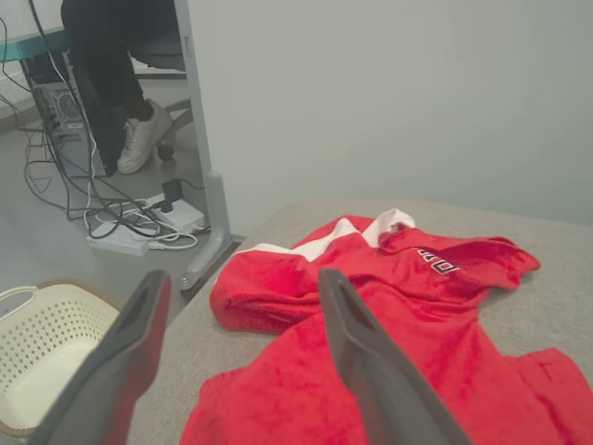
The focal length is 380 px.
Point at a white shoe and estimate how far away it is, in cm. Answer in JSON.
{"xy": [140, 136], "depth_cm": 146.8}
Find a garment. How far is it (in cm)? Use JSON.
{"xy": [446, 359], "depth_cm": 22.1}
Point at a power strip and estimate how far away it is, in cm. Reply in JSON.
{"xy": [121, 244], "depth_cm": 113.6}
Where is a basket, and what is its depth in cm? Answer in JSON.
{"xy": [30, 337], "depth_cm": 75.5}
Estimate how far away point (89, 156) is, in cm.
135.2
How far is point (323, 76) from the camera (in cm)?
63.2
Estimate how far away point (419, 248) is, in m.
0.272
